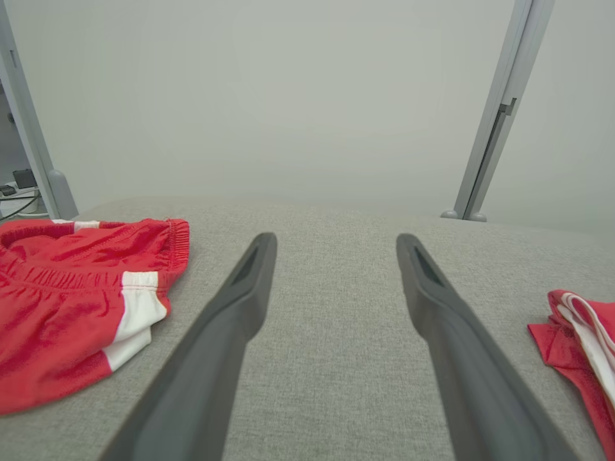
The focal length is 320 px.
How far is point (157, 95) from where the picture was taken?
2.230 feet

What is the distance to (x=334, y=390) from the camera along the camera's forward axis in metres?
0.204

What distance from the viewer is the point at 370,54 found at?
22.39 inches

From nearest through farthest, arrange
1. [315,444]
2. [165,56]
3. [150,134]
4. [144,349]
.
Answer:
1. [315,444]
2. [144,349]
3. [165,56]
4. [150,134]

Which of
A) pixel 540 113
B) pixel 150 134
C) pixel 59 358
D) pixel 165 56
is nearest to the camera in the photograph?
pixel 59 358

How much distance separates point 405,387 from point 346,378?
1.56 inches

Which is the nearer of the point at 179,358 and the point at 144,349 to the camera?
the point at 179,358

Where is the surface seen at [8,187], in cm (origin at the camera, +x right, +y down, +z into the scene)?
(-110.0, -16.1, 123.2)

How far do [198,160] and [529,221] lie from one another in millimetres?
794

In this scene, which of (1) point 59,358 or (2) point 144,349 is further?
(2) point 144,349

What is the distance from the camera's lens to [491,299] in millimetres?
269

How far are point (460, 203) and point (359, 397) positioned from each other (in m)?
0.616

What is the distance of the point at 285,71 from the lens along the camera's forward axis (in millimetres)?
612

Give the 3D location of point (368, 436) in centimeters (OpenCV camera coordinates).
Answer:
(3.6, 12.1, 18.1)

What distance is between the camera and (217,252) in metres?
0.334

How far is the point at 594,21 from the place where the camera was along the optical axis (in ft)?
1.543

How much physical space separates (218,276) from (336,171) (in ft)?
1.520

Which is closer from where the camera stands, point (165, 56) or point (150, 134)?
point (165, 56)

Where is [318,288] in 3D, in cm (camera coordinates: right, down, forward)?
(1.0, 5.3, 28.5)

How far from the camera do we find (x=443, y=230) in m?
0.392

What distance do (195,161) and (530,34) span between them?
0.732 meters

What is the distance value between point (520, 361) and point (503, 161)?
0.555 metres

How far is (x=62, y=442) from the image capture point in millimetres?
185
